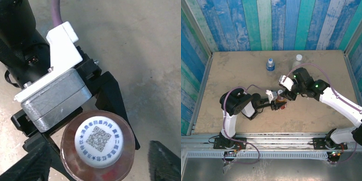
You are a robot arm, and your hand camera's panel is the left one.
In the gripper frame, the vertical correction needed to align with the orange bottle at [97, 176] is 2.6 cm down.
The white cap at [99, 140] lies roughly 1.1 cm from the fingertips.
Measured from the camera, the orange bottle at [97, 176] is 11.1 cm away.
